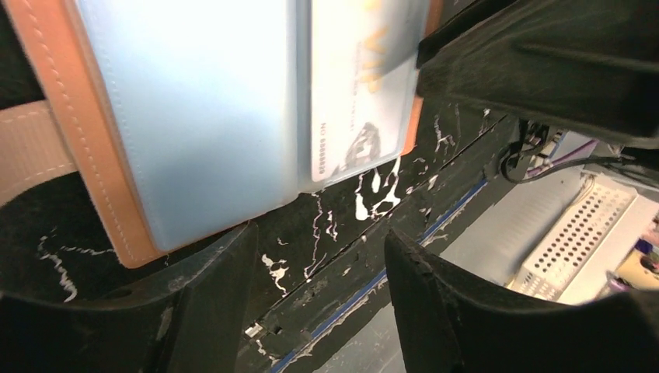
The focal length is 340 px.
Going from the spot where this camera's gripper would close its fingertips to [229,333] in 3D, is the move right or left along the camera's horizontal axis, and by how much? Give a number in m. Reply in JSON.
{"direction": "left", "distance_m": 0.030}

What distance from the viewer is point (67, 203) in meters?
0.103

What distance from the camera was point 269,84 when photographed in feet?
0.378

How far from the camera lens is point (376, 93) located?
15.0 centimetres

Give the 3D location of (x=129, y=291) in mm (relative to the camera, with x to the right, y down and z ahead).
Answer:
(-44, 23, 76)

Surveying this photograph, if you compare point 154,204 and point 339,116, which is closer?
point 154,204

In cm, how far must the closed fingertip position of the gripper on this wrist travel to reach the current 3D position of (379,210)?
8.7

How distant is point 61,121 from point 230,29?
0.168 ft

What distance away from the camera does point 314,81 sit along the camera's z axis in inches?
4.97

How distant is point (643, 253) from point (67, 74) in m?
3.052

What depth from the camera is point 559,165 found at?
40.7cm

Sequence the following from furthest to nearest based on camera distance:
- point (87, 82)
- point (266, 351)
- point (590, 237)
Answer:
1. point (590, 237)
2. point (266, 351)
3. point (87, 82)

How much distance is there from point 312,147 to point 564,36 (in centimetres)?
9.6

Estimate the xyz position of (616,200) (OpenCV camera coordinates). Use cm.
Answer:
(62.3, 2.2, 70.5)

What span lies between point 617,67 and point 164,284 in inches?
6.03

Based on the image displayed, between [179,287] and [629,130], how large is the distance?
148 mm

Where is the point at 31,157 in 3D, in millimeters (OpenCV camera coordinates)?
(-79, -9, 89)

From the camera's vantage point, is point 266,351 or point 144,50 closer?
point 144,50

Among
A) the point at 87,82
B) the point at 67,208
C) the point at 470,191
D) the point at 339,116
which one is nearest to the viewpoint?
the point at 87,82

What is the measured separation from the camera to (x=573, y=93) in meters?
0.118

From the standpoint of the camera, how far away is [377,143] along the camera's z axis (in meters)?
0.168

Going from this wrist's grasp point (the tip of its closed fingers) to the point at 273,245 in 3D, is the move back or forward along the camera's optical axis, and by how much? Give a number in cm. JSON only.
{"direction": "forward", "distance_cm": 2.6}

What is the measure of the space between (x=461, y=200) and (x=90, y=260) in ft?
0.954

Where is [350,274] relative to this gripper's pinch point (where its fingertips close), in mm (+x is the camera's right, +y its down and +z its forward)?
(22, 45, 98)

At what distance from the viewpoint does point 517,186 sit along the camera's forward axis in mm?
406

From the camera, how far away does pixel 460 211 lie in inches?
12.69

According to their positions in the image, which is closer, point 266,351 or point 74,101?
point 74,101
